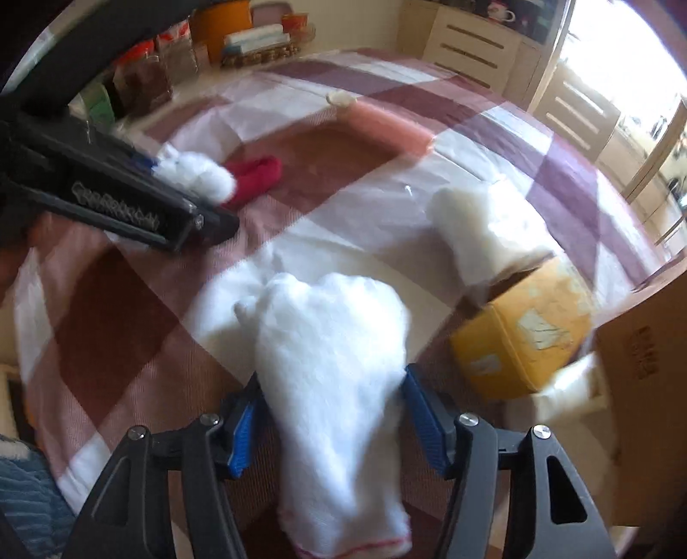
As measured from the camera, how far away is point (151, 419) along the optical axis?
0.123 meters

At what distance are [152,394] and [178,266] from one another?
0.091 metres

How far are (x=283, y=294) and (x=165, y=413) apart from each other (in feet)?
0.361

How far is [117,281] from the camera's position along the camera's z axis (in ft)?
0.521

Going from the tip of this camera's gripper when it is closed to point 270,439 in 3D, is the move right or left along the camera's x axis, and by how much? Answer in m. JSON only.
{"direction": "left", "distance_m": 0.038}

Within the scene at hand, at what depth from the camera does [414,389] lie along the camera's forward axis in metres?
0.105

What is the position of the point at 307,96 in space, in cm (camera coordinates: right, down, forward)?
(-4.1, -26.2, 27.2)

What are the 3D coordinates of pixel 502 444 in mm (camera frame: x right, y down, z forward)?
(57, 51, 68)

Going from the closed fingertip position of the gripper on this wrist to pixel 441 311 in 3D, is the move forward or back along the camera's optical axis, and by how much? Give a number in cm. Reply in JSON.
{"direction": "forward", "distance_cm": 2.7}

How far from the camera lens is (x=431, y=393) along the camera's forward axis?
0.322 ft

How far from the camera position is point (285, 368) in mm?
99

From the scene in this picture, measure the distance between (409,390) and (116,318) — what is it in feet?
0.673

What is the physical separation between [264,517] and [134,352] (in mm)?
135

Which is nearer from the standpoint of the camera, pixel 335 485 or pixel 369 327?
pixel 335 485

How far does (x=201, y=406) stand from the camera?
13.0 centimetres

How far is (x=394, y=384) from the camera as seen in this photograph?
0.111 m

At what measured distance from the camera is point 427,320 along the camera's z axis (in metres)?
0.154

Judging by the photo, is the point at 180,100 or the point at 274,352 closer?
the point at 274,352

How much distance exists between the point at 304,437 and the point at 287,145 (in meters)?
0.241

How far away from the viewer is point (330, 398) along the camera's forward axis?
9.8cm

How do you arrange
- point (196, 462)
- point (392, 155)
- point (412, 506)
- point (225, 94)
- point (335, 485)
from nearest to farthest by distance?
point (196, 462), point (335, 485), point (412, 506), point (392, 155), point (225, 94)

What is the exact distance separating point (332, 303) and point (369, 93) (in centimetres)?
33.0

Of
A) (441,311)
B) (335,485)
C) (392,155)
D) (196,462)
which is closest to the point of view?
(196,462)

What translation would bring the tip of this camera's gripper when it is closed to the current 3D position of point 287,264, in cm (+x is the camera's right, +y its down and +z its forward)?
(-3.4, -5.7, 3.7)

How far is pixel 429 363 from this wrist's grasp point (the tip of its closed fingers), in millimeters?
54

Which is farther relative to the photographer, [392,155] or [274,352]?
[392,155]

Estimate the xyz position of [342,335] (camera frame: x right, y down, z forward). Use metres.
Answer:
(0.002, 0.016, 0.109)
